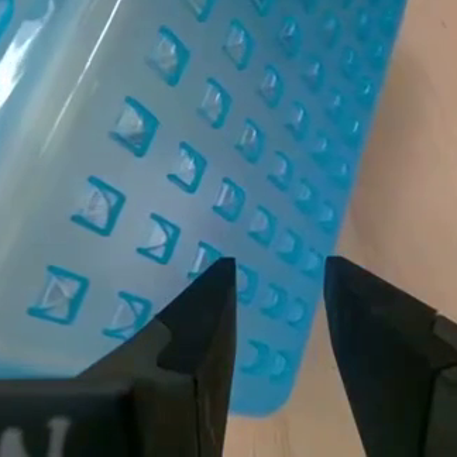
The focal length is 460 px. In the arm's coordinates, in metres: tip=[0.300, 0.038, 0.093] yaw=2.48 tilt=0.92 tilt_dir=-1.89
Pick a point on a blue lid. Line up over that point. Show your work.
Blue lid: at (162, 161)
Where the gripper would land: (365, 353)
Offset right in the picture: about -0.024 m
Offset up in the picture: about 0.027 m
Picture right, in the arm's axes = (cos(yaw), sin(yaw)) = (cos(2.48), sin(2.48)) = (-0.789, 0.614)
Picture up, in the arm's axes = (-sin(yaw), cos(yaw)) = (-0.614, -0.789)
Move = offset right * picture right + offset up * picture up = -0.024 * (-0.789, 0.614) + 0.027 * (-0.614, -0.789) = (0.002, -0.036) m
Target = tip + move = (0.300, 0.038) + (0.002, -0.036) = (0.302, 0.002) m
Distance to move = sqrt(0.002^2 + (-0.036)^2) = 0.036 m
Lined up before the move (within 0.02 m)? 0.036 >= 0.02, so no
